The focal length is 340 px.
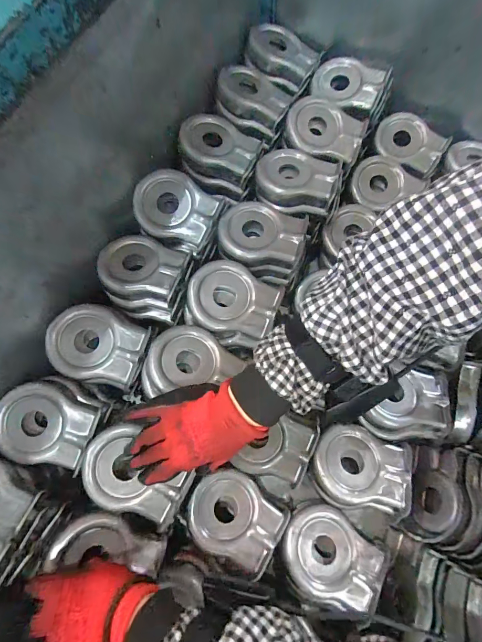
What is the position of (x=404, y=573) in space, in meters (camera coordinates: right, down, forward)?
(0.213, 0.330, 0.438)

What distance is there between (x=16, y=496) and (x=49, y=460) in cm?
4.9

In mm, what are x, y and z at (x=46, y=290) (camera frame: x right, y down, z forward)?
(-242, -38, 419)

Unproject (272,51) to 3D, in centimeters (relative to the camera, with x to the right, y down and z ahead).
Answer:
(5.3, -44.9, 55.9)

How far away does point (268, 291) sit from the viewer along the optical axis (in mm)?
463

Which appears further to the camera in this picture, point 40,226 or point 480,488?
point 480,488

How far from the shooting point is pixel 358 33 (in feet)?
2.040

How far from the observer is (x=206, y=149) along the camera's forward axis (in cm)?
50.7

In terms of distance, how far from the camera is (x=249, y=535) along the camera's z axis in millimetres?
423

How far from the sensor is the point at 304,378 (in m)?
0.301

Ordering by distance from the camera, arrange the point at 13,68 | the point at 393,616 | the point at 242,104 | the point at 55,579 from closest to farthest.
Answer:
the point at 13,68, the point at 55,579, the point at 393,616, the point at 242,104

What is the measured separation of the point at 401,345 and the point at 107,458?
0.349 metres

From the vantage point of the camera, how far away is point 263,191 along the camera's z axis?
494 mm

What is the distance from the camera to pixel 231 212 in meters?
0.486

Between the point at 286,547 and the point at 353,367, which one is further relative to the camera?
the point at 286,547

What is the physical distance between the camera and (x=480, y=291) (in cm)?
20.7

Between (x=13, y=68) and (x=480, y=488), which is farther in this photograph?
(x=480, y=488)

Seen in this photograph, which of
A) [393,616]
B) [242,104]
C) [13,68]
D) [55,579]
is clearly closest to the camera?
[13,68]

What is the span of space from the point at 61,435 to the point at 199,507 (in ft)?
0.647

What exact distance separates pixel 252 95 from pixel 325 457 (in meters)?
0.563

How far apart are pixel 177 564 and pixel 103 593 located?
143 mm

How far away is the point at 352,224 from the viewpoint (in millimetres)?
545

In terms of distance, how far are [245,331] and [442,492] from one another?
33.5 centimetres
